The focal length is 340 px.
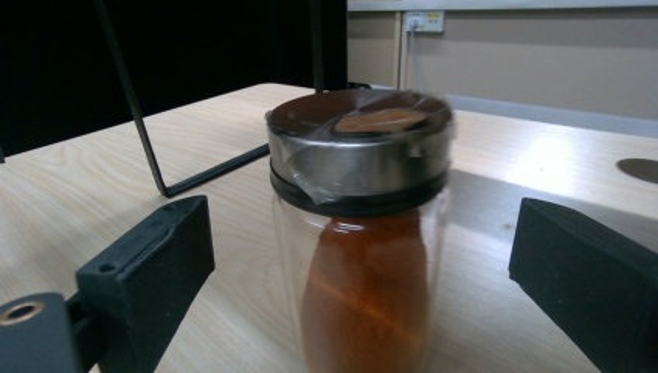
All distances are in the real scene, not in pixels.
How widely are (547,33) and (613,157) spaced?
3.416 ft

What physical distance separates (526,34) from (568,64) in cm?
16.5

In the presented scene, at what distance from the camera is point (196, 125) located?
436 millimetres

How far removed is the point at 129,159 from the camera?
1.158ft

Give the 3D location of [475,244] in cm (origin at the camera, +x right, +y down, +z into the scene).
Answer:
(8.7, 3.4, 19.9)

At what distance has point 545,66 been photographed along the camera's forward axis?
1.129 m

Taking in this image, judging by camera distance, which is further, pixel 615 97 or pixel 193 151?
pixel 615 97

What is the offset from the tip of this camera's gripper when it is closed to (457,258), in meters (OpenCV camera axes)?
(0.064, 0.034, 0.078)

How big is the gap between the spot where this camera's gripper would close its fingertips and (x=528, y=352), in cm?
10.1

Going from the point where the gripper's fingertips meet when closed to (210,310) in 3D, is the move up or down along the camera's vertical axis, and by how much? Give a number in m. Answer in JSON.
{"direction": "down", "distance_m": 0.056}

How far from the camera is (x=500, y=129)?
0.354 m

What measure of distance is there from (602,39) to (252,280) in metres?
1.303

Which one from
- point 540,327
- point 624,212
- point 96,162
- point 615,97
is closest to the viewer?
point 540,327

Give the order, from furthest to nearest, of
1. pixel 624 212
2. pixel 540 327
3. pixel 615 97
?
pixel 615 97 > pixel 624 212 > pixel 540 327

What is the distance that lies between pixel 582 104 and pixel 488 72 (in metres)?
0.323

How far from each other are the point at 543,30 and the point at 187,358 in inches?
53.07

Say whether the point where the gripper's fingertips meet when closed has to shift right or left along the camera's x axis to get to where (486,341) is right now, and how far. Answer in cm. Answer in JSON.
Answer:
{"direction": "right", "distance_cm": 5.9}

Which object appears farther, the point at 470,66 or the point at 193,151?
the point at 470,66

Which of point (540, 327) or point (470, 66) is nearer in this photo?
point (540, 327)

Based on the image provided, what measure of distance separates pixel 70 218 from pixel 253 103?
0.987 ft

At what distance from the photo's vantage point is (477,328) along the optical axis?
5.93 inches

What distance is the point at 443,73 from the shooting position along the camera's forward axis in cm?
134.3

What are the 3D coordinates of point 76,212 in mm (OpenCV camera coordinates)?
(-200, 20, 266)

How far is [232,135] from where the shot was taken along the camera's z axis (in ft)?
1.283

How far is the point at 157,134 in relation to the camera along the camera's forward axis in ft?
1.362

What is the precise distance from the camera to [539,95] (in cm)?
117.6

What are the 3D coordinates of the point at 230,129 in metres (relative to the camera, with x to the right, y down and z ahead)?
(-0.119, -0.069, 0.410)
